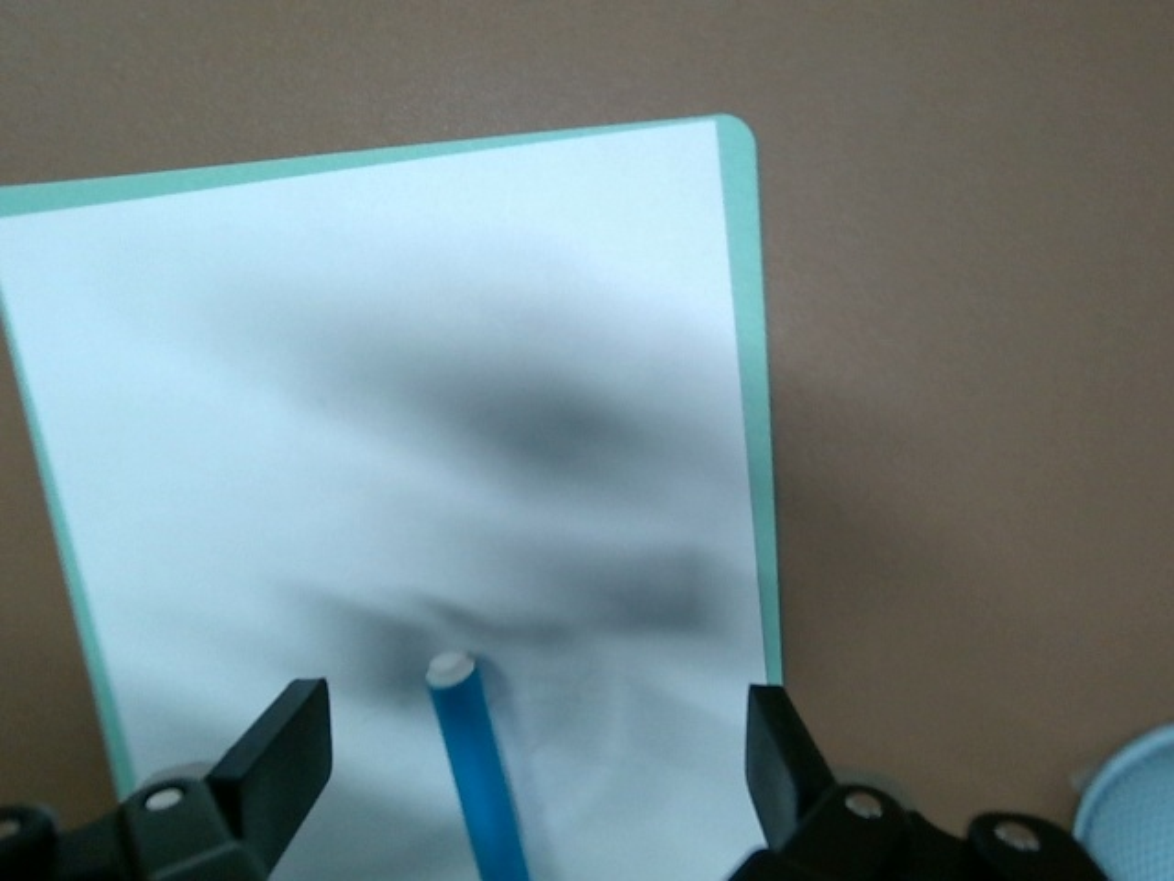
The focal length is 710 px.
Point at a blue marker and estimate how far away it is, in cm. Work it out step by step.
Location: (477, 780)
Endpoints: (454, 775), (502, 763)
Span in pixels = sqrt((502 - 454)^2 + (775 - 763)^2) = 49 px
Real span ≈ 1.5 cm
Depth = focal length * real span / span in pixels = 710 * 1.5 / 49 = 21.7 cm
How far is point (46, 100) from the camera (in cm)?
19.7
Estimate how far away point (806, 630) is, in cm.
22.7
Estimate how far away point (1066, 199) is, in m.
0.20
